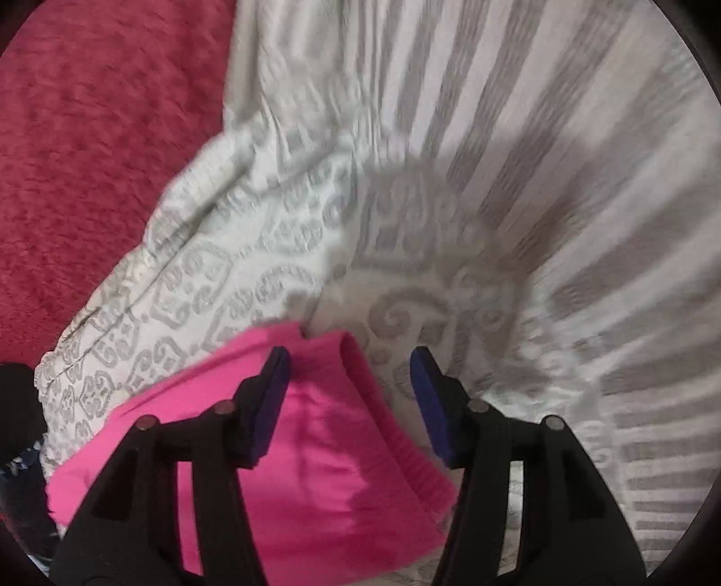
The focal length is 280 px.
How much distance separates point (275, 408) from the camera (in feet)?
0.28

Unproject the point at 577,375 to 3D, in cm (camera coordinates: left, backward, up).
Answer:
(-8.1, -7.7, -3.1)

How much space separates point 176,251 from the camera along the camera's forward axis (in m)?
0.23

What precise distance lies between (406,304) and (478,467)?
0.11m

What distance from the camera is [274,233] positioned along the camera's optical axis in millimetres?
213

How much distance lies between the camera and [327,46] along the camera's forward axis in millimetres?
102

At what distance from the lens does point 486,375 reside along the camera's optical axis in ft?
0.40

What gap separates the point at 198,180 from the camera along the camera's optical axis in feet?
0.66

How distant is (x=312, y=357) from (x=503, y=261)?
9.2 centimetres

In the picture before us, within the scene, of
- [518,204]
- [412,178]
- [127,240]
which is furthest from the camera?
[127,240]

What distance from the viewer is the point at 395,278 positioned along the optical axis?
158 millimetres

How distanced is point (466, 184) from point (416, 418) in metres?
0.12

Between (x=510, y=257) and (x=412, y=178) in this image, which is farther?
(x=412, y=178)

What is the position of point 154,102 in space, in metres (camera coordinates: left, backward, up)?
(0.167, -0.138, 0.155)

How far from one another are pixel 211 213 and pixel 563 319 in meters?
0.27

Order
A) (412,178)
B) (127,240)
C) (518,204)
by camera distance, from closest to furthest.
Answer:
(518,204) < (412,178) < (127,240)

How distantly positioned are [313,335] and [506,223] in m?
0.13

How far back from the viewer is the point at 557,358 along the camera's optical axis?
8.4 cm

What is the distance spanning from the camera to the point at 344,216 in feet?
0.61

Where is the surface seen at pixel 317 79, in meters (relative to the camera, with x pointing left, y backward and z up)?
(0.023, -0.122, 0.121)

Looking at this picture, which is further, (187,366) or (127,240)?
(127,240)

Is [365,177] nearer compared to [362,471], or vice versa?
[362,471]

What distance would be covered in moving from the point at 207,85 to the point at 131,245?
0.654 feet
